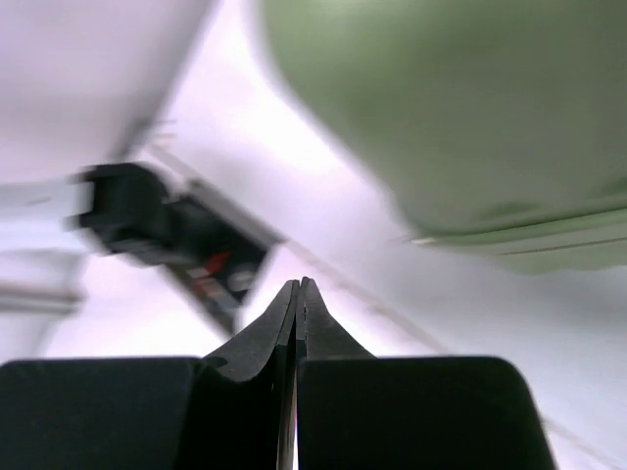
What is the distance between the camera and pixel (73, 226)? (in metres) Estimated at 0.345m.
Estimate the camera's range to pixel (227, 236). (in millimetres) 456mm, roughly.
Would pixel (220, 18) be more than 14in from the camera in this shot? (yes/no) Yes.
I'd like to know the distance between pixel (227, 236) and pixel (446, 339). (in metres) Around 0.276m, point to point.
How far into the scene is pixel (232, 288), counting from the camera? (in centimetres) Depth: 43.6cm.
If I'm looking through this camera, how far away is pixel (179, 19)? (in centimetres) Close to 63.0cm.
